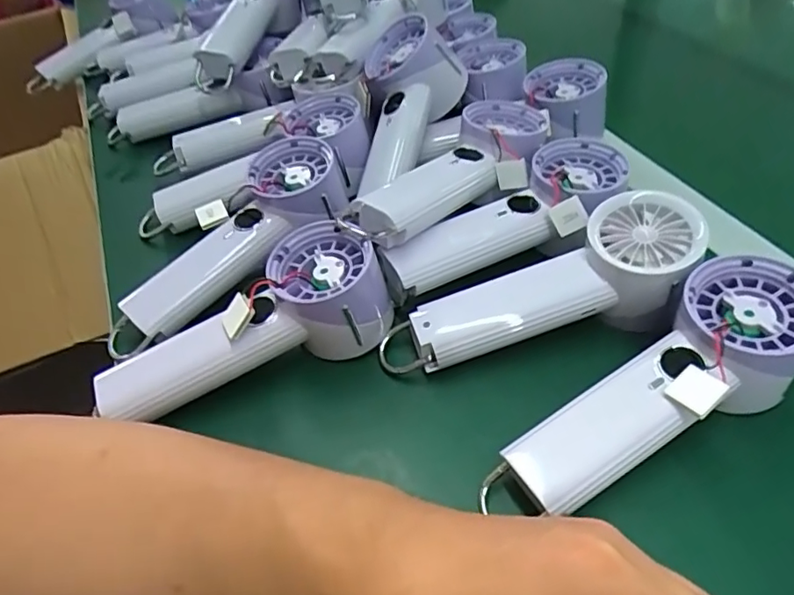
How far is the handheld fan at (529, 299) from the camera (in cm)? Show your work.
Edges: (389, 373), (689, 203)
Physical span ≈ 20.8 cm
Apparent span = √((689 − 389)² + (373 − 203)²) = 345 px
Focal length ≈ 570 px
Depth = focal length × physical span ÷ apparent span = 570 × 20.8 ÷ 345 = 34.4 cm
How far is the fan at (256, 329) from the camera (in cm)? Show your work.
Edges: (94, 378), (387, 288)
Physical span ≈ 18.3 cm
Apparent span = √((387 − 94)² + (378 − 288)²) = 307 px
Depth = focal length × physical span ÷ apparent span = 570 × 18.3 ÷ 307 = 34.0 cm
